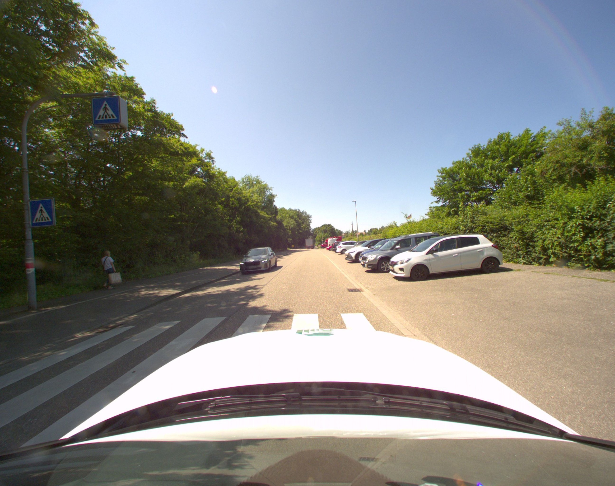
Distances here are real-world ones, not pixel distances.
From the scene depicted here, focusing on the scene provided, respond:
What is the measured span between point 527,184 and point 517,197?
943 mm

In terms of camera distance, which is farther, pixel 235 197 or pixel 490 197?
pixel 235 197

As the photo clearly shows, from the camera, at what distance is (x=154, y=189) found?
14.4m

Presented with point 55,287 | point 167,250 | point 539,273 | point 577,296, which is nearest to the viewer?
point 577,296

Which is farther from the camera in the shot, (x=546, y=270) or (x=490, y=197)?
(x=490, y=197)

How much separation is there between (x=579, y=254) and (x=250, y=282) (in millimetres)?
11291

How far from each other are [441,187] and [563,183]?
1170 cm

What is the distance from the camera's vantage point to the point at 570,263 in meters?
7.39

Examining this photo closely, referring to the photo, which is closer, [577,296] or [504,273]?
[577,296]

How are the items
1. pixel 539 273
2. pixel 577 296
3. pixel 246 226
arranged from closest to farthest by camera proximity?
pixel 577 296 < pixel 539 273 < pixel 246 226

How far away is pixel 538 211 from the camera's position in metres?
8.56

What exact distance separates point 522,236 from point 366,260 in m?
6.05

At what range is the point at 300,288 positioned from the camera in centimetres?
796

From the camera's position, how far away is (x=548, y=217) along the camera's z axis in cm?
802

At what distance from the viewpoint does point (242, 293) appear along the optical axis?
7.64 m

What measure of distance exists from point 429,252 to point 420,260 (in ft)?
1.38

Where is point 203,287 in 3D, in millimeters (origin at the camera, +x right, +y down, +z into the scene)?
(-4686, 1968, 9986)

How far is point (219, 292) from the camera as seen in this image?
27.3 ft

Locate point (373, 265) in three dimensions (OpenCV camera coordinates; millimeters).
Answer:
(2950, 1112, 11019)

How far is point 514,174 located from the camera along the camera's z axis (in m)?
15.1

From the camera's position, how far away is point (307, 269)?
1391 centimetres

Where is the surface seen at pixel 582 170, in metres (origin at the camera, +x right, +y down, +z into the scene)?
(11.56, -3.00, 9.83)

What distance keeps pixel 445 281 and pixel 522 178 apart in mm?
11718
